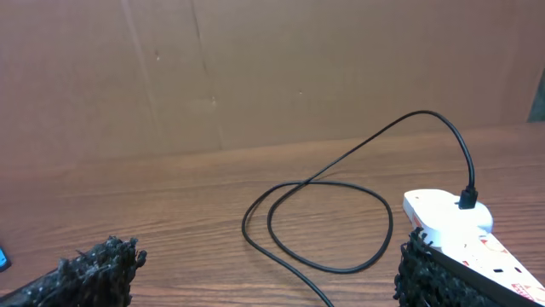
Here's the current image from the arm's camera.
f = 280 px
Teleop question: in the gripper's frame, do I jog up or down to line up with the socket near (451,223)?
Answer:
Down.
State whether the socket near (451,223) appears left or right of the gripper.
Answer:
Right.
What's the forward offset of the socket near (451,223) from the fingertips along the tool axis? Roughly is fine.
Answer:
154mm.
